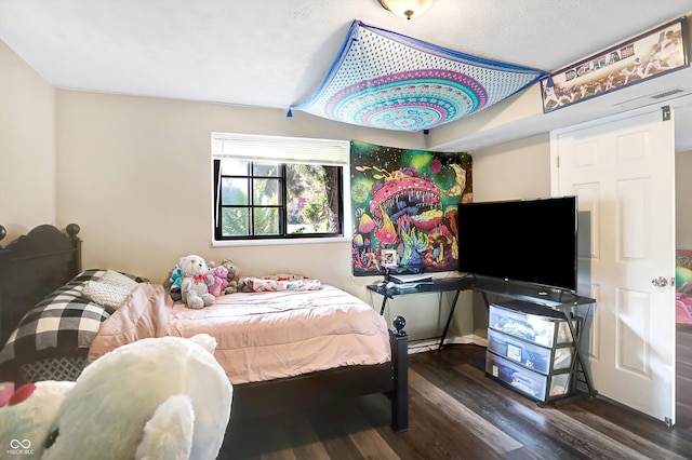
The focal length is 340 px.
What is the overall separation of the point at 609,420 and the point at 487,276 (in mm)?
1289

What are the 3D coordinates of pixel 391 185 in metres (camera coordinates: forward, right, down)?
(3.42, 0.46, -0.45)

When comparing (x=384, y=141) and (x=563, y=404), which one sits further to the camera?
(x=384, y=141)

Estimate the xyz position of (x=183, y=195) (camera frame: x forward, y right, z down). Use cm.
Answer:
(280, -133, -28)

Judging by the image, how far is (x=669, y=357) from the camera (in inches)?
83.7

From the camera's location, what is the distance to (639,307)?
2.28 meters

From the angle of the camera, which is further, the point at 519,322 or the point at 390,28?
the point at 519,322

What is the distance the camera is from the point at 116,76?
7.54 feet

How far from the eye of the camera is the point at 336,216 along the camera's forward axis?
11.1 ft

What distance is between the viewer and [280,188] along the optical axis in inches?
126

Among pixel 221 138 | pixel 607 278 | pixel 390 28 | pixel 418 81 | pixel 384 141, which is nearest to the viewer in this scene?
pixel 390 28

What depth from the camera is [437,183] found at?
3586mm

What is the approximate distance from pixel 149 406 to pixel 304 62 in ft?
6.43

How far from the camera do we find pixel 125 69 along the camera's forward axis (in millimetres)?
2201

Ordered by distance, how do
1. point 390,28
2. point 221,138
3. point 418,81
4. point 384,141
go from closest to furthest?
point 390,28, point 418,81, point 221,138, point 384,141

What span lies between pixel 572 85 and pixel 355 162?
1.78 meters

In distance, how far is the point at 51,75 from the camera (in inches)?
89.8

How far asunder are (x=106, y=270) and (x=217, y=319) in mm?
1022

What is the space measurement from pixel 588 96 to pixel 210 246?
2.87m

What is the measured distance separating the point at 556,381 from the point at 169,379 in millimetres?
2576

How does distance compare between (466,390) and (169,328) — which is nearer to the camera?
(169,328)

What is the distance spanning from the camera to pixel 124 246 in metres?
2.65

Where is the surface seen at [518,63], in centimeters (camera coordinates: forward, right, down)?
(209, 105, -102)
